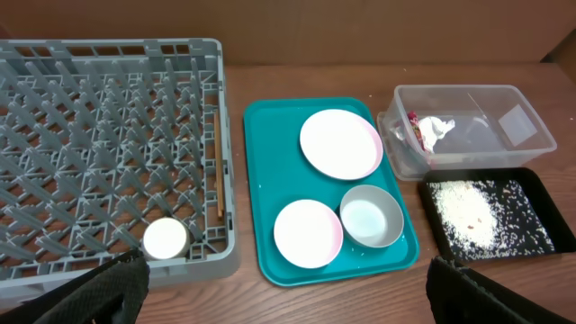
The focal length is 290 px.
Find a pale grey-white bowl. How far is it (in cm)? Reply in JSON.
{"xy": [371, 211], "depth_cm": 58.2}
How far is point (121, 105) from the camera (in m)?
0.629
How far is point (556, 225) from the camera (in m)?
0.592
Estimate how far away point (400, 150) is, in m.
0.639
